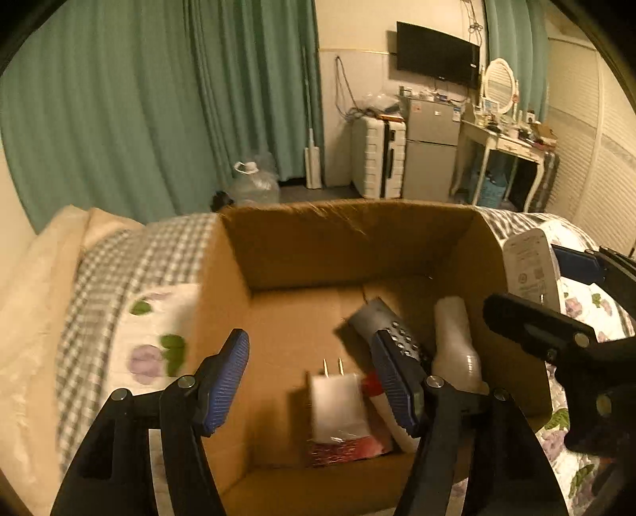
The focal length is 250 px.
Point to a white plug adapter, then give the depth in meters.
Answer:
(338, 401), 0.167 meters

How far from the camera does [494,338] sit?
0.500 ft

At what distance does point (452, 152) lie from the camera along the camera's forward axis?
134.3 cm

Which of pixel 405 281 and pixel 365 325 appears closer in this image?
pixel 365 325

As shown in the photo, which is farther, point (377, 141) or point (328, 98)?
point (328, 98)

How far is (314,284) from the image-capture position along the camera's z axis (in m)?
0.244

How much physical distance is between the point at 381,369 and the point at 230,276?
128 millimetres

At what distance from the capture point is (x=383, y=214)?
0.586 ft

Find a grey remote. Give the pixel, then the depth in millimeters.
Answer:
(382, 322), 206 millimeters

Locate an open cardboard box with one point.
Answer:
(278,246)

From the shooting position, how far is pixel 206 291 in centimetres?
13.3

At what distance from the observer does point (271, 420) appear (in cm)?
17.5

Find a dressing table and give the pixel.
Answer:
(505, 139)

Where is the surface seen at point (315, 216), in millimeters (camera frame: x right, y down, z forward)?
(5, -40, 174)

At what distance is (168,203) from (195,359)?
1362mm

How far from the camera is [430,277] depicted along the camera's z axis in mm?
252

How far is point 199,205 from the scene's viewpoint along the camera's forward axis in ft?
5.111

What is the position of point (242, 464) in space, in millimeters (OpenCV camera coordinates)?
(-47, 139, 131)

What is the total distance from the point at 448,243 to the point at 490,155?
207.6 centimetres

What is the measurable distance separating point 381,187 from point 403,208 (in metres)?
1.531

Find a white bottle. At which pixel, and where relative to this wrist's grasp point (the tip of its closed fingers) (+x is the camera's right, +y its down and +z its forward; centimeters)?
(453,337), offset (11.8, 1.9, 3.8)

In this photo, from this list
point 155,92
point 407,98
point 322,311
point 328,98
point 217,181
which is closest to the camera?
point 322,311

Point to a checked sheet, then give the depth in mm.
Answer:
[119,270], 295 mm
